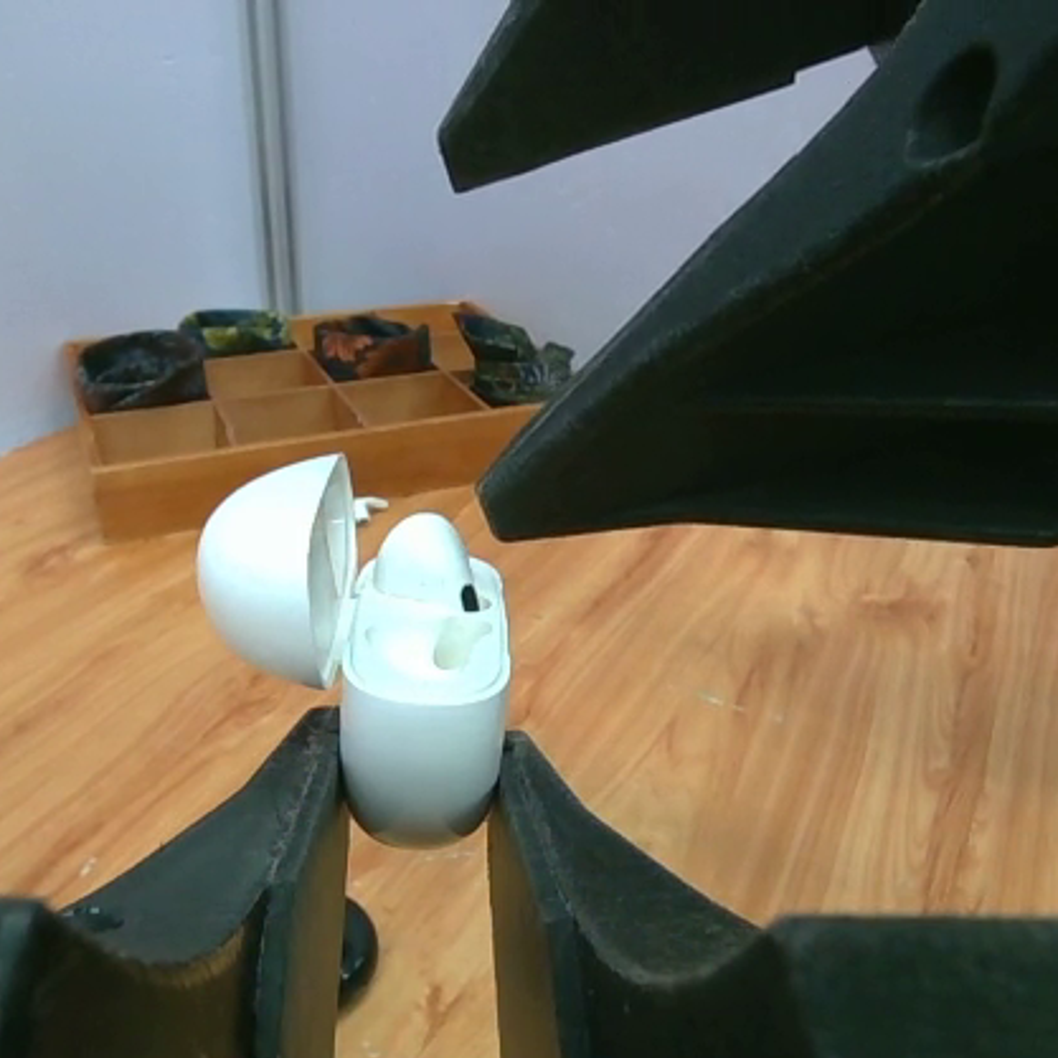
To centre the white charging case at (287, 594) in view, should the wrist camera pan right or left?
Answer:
Left
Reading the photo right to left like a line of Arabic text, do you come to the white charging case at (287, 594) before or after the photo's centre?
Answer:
After
